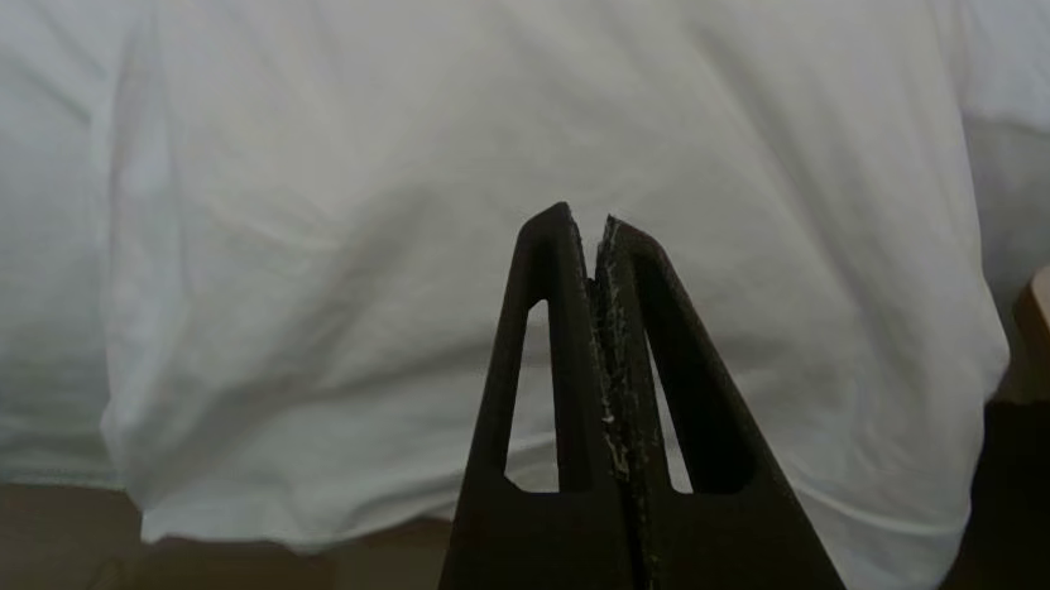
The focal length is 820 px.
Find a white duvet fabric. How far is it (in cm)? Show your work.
Position in the image: (488, 22)
Edges: (108, 219), (974, 219)
Size in the image = 974 - 108 = 866 px
True size ≈ 34.9 cm
Distance = focal length · true size / size in the image = 820 · 34.9 / 866 = 33.0 cm
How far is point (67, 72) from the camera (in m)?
0.343
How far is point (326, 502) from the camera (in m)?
0.372
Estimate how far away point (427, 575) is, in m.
0.773
